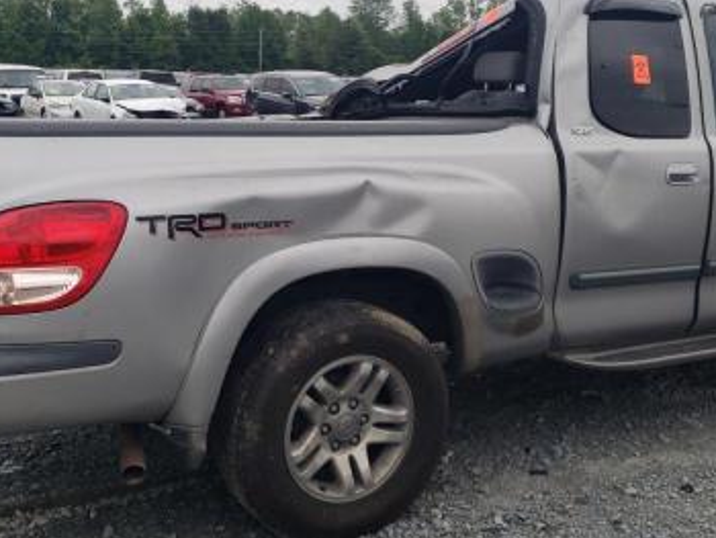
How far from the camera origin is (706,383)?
16.8ft

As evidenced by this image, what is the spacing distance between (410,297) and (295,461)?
76cm

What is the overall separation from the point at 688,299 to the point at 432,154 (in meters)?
1.36

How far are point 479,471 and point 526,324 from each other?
69cm

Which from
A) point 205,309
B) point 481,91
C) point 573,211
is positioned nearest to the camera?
point 205,309

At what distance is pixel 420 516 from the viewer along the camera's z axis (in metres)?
3.62

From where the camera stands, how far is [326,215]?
10.7ft

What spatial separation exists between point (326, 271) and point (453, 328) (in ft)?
1.96

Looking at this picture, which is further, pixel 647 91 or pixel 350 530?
pixel 647 91

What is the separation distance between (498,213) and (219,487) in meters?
1.47

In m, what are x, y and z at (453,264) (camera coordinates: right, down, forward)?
(0.32, -0.01, 3.48)

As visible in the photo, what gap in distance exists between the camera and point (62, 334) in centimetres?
289

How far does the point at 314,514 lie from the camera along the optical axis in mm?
3297

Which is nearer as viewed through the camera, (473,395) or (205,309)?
(205,309)

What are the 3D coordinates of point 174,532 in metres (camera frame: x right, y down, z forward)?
(-0.63, 0.91, 3.56)

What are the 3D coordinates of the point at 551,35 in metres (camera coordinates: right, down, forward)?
(0.75, -0.91, 4.01)

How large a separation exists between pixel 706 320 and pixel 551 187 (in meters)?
1.04

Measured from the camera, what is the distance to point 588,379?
519 cm

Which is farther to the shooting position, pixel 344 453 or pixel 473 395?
pixel 473 395

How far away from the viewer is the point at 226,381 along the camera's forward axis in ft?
10.7

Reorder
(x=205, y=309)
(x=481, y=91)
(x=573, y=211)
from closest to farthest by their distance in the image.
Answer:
1. (x=205, y=309)
2. (x=573, y=211)
3. (x=481, y=91)

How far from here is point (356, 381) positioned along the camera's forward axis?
10.9ft

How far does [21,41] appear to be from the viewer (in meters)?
79.7
